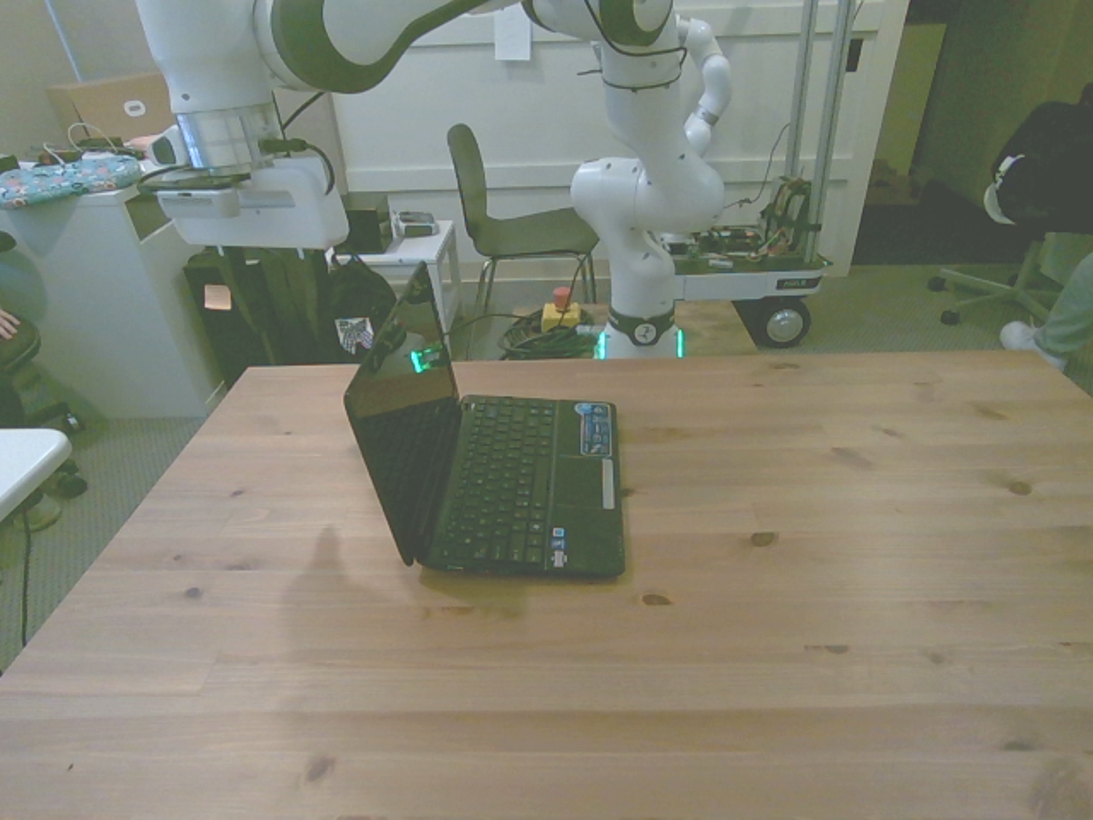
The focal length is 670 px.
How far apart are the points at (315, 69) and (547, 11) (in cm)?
40.9
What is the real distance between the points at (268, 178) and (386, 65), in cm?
14.7
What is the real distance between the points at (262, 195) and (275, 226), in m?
0.03
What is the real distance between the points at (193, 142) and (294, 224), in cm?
10.5
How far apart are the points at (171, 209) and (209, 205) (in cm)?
5.1
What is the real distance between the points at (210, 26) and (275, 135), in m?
0.10
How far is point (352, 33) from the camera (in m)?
0.54
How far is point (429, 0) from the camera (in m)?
0.60
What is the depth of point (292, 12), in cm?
53.2
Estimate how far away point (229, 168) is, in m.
0.61
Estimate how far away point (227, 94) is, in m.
0.58
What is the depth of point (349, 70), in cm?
56.1
